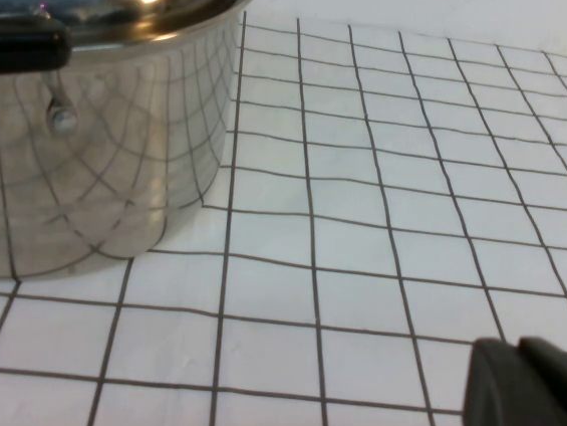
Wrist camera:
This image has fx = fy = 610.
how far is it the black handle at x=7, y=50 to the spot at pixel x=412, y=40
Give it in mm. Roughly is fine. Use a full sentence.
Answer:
In the real scene, the black handle at x=7, y=50 and the spot at pixel x=412, y=40 are separated by 415 mm, point to point.
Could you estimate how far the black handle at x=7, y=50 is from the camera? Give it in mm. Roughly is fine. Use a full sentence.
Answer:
The black handle at x=7, y=50 appears at a camera distance of 174 mm.
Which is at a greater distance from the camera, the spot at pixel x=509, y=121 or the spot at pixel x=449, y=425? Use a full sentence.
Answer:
Depth comparison of the spot at pixel x=509, y=121 and the spot at pixel x=449, y=425: the farther is the spot at pixel x=509, y=121.
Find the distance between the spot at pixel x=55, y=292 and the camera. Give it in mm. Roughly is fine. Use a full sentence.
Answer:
As far as I can tell, the spot at pixel x=55, y=292 is 278 mm from the camera.
